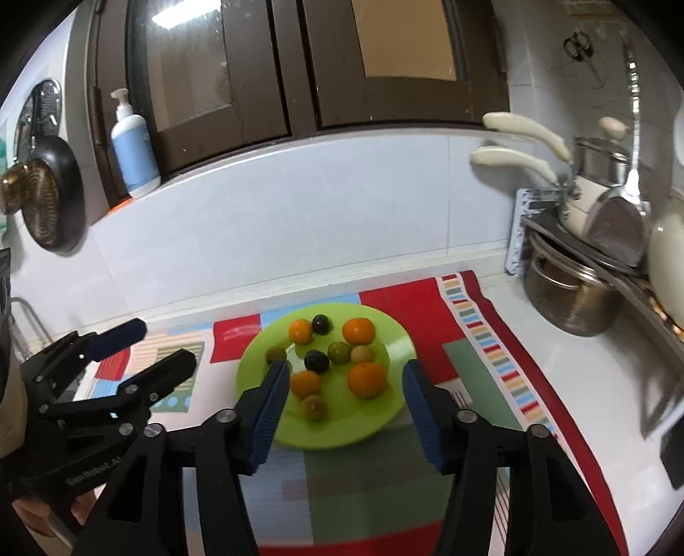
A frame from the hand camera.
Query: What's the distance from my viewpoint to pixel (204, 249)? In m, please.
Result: 0.348m
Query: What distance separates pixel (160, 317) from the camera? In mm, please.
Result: 390mm
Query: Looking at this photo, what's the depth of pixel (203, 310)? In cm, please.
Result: 39.0cm
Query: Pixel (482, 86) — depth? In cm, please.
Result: 30.5cm
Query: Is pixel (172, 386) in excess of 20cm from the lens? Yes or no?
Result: no
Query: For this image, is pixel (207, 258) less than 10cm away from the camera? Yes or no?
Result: no
